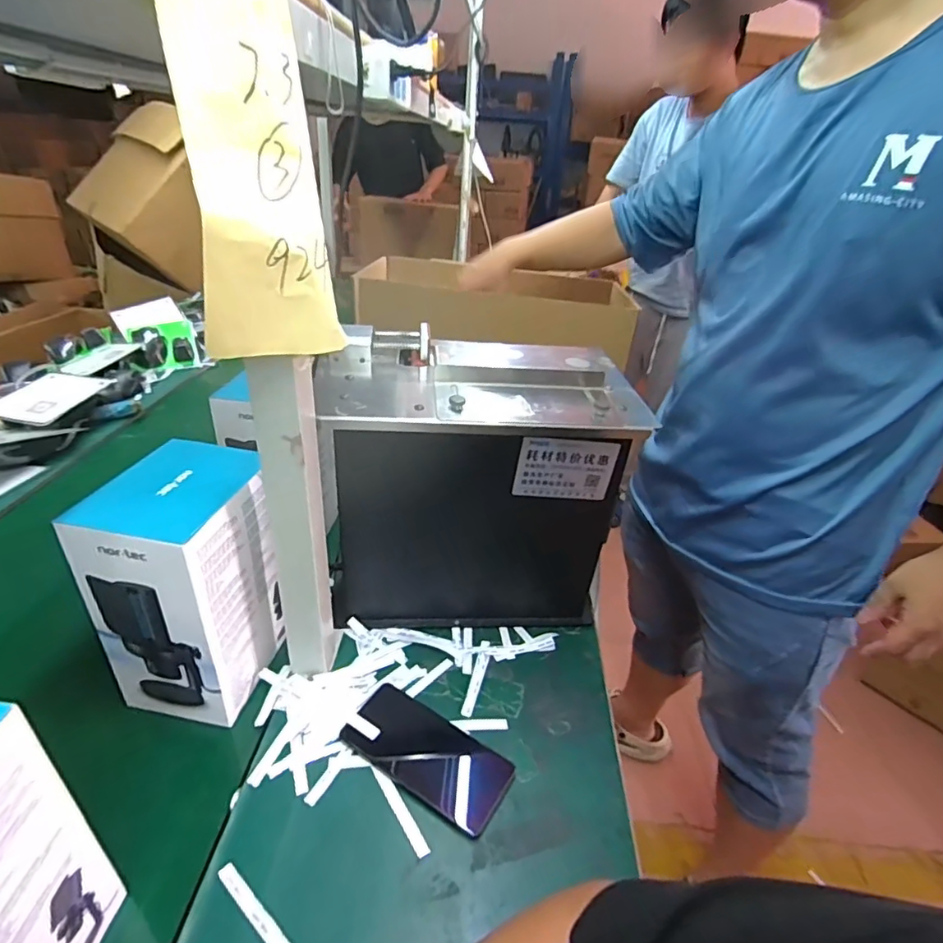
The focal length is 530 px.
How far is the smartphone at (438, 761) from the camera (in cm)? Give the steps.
Opposite edges: (360, 707), (500, 806)
Actual size parallel to the image plane ≈ 16.3 cm
Size in the image = √((500 − 360)² + (806 − 707)²) = 171 px
Distance = focal length × actual size ÷ size in the image = 530 × 16.3 ÷ 171 = 50.5 cm
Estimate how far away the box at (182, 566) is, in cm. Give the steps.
Opposite edges: (171, 439), (171, 717)
Actual size parallel to the image plane ≈ 27.3 cm
Size in the image = 717 − 439 = 278 px
Distance = focal length × actual size ÷ size in the image = 530 × 27.3 ÷ 278 = 52.0 cm
